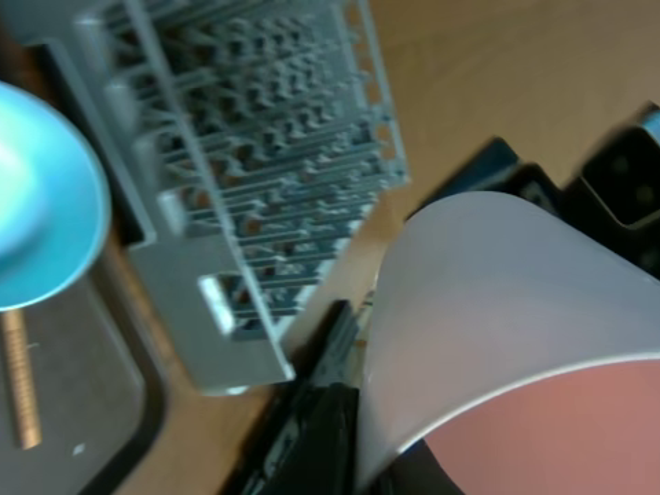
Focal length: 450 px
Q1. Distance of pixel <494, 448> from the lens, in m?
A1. The depth is 0.123 meters.

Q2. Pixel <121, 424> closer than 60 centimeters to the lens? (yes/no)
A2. yes

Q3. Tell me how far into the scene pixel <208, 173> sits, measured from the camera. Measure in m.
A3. Roughly 0.307 meters from the viewpoint.

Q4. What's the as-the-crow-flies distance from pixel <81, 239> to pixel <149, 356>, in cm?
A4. approx 12.3 centimeters

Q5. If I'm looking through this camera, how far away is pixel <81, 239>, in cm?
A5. Approximately 27.5 centimeters.

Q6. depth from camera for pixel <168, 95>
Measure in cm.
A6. That's 28.9 centimeters.

